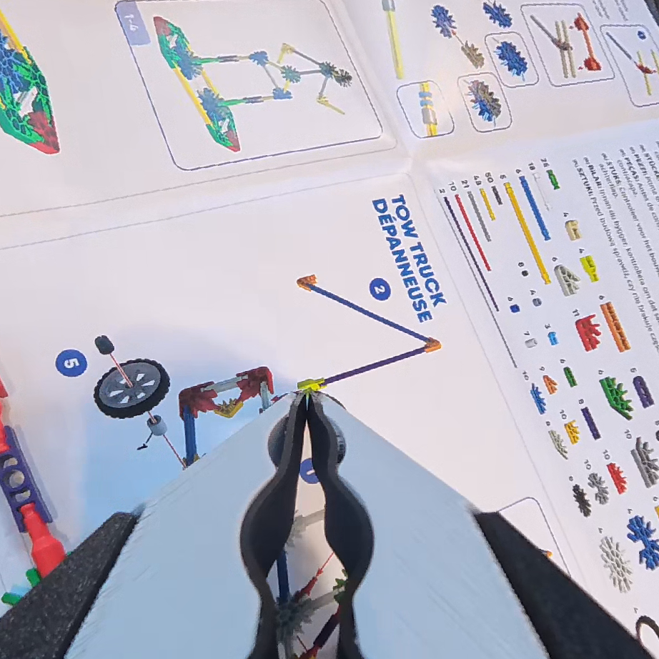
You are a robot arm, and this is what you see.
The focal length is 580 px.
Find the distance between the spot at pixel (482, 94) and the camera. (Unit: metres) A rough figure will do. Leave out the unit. 0.22
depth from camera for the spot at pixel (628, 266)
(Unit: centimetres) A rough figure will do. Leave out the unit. 22
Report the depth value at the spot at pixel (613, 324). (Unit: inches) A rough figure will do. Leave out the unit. 8
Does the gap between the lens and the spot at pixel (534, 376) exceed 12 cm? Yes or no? Yes.
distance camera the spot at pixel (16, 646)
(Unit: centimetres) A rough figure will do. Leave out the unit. 6
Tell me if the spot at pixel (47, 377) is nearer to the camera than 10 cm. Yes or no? No.
